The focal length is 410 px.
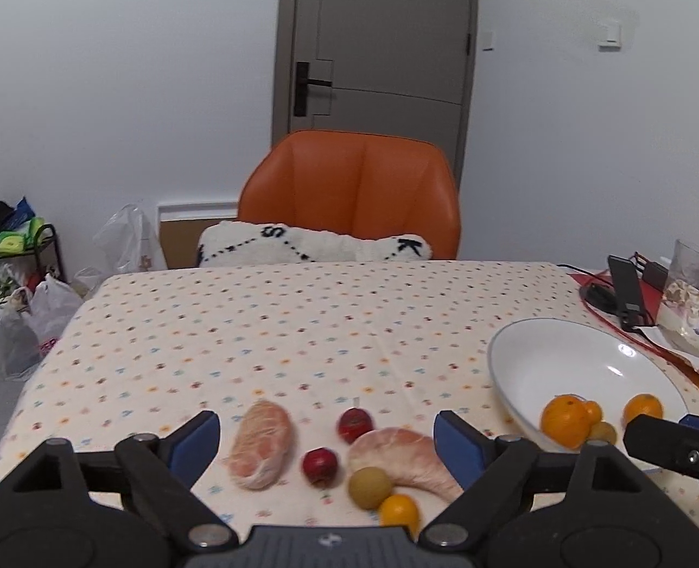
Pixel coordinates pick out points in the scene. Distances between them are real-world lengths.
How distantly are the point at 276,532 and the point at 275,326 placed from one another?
1.153 ft

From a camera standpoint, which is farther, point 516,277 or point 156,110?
point 156,110

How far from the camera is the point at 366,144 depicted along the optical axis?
887 mm

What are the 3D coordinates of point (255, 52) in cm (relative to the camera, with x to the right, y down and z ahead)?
(-36.5, -95.6, 142.9)

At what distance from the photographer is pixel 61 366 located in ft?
0.985

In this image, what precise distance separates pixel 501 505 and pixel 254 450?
0.196m

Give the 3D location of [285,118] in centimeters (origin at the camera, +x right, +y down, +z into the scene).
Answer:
(-25.8, -69.1, 156.9)

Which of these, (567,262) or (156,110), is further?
(156,110)

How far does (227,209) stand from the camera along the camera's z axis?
5.414ft

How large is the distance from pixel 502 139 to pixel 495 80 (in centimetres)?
27.6

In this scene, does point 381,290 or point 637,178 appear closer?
point 381,290

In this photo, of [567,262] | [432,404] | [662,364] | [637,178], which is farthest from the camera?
[567,262]

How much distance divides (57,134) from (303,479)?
70.94 inches

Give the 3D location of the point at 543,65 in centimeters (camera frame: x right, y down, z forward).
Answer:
(70.9, -80.9, 119.9)

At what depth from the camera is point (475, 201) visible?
174.5 cm

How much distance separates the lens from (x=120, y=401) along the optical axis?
277mm

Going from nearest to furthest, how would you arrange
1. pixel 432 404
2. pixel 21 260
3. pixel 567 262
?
pixel 432 404 < pixel 567 262 < pixel 21 260

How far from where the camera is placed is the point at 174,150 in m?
1.512

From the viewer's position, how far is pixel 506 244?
1.538 metres

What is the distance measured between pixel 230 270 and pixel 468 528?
19.45 inches

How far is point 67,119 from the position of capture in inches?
51.33

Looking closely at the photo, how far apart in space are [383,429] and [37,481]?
0.223 metres

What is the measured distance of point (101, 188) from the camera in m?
1.476
